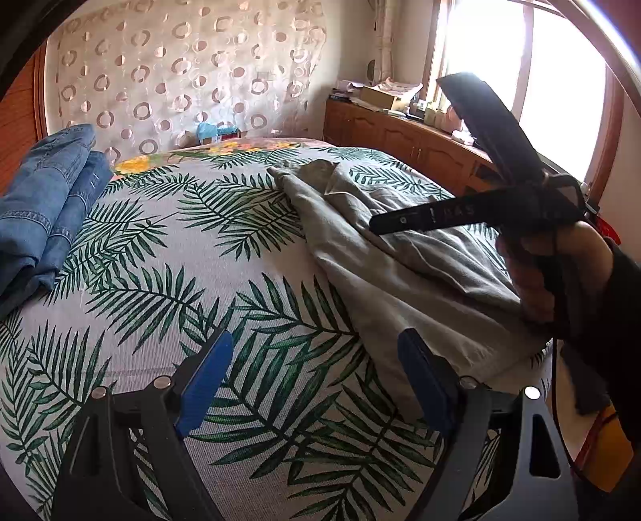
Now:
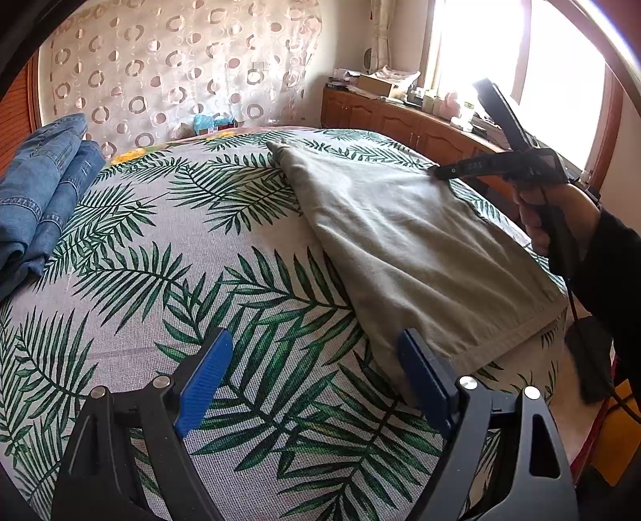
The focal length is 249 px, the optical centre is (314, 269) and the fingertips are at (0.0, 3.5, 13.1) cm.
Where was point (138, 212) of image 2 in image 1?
[149, 231]
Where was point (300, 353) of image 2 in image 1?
[308, 375]
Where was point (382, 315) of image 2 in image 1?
[384, 336]
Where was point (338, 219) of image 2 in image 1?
[340, 251]
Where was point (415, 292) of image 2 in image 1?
[414, 319]
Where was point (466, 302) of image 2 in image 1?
[460, 327]
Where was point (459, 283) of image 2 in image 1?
[455, 308]
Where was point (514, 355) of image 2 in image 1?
[504, 375]
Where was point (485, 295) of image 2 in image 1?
[478, 320]
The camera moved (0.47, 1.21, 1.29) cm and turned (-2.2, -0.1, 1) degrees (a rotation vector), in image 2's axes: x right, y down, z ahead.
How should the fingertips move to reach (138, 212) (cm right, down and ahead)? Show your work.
In image 1: (149, 231)
Lens distortion: too large to triangulate
Estimated depth ≈ 18.5 cm
Right of the camera ≈ -16.4 cm
Down from the camera ≈ -5.3 cm
Offset = (right, down, depth) - fingertips = (-16.4, -5.3, 18.5) - (0.0, 3.5, 13.1) = (-16.4, -8.8, 5.4) cm
Between the fingers? no
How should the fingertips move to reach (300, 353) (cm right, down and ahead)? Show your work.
In image 1: (308, 375)
Lens distortion: too large to triangulate
Estimated depth ≈ 11.7 cm
Right of the camera ≈ -0.7 cm
Down from the camera ≈ 4.1 cm
Offset = (right, down, depth) - fingertips = (-0.7, 4.1, 11.7) - (0.0, 3.5, 13.1) = (-0.7, 0.6, -1.4) cm
Between the fingers? yes
